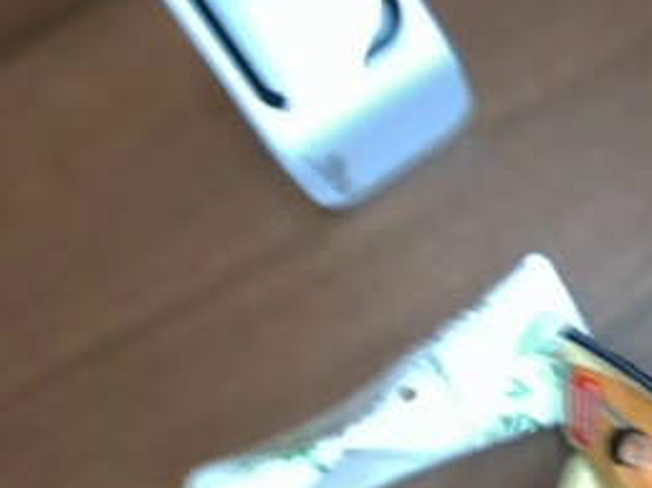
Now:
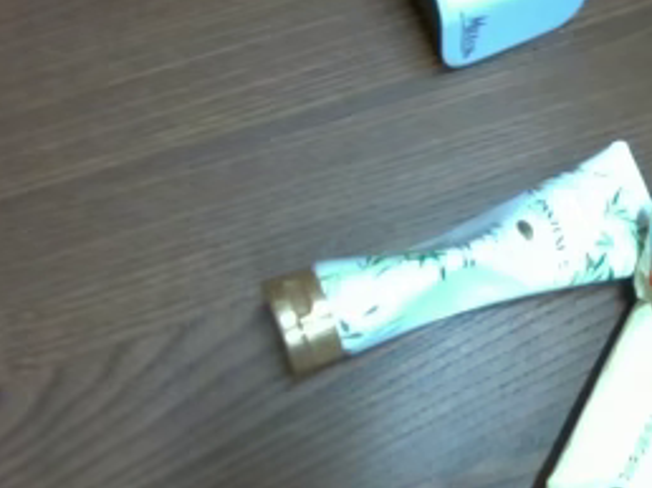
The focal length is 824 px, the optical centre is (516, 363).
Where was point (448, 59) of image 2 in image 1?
[324, 202]
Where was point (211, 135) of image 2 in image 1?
[104, 334]
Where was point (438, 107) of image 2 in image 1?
[332, 254]
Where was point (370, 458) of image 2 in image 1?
out of view
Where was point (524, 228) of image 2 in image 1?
[408, 396]
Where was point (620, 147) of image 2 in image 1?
[537, 263]
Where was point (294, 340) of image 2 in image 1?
out of view
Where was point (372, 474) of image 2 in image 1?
out of view
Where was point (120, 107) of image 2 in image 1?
[16, 323]
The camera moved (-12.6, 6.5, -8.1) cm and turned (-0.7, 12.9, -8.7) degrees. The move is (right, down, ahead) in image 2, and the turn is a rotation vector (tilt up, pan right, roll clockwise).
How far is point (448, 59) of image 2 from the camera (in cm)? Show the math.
Match in image 1: (324, 202)
Lens distortion: small
Without the rotation = (324, 202) rotated by (0.7, -12.9, 8.7) degrees = (145, 134)
Parallax in x = 145 − 448 = -303 px
Pixels from centre = 145 − 516 = -371 px
Depth = (focal length × move right − pixels from centre × move ahead) / parallax = (824 × (-12.6) − (-371) × (-8.1)) / (-303) = (-10382.4 − 3005.1) / (-303) = -13387.5 / (-303) = 44.2 cm
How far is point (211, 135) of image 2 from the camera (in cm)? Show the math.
Match in image 1: (104, 334)
Lens distortion: small
Without the rotation = (104, 334) rotated by (0.7, -12.9, 8.7) degrees = (-150, 231)
Parallax in x = -150 − 211 = -361 px
Pixels from centre = -150 − 516 = -666 px
Depth = (focal length × move right − pixels from centre × move ahead) / parallax = (824 × (-12.6) − (-666) × (-8.1)) / (-361) = (-10382.4 − 5394.6) / (-361) = -15777 / (-361) = 43.7 cm
